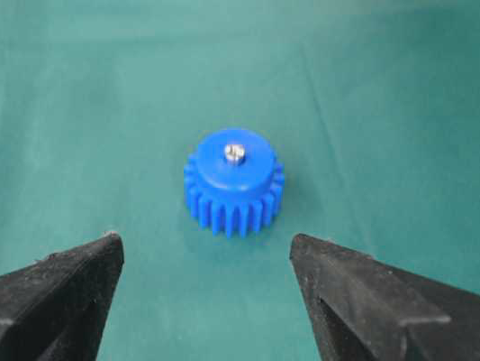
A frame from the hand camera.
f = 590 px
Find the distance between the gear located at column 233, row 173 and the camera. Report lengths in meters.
0.36 m.
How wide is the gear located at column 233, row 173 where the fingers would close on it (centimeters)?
6 cm.
